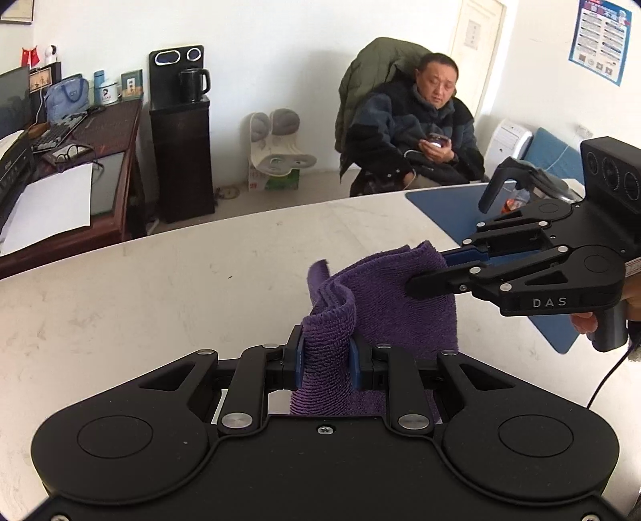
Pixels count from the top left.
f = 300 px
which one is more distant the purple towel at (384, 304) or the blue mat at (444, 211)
the blue mat

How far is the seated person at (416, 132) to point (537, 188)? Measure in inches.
31.2 inches

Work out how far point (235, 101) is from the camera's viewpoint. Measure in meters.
1.581 meters

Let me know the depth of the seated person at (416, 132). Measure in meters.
1.100 meters

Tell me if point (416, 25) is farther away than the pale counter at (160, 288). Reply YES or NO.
YES

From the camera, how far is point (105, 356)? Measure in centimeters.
23.0 centimeters

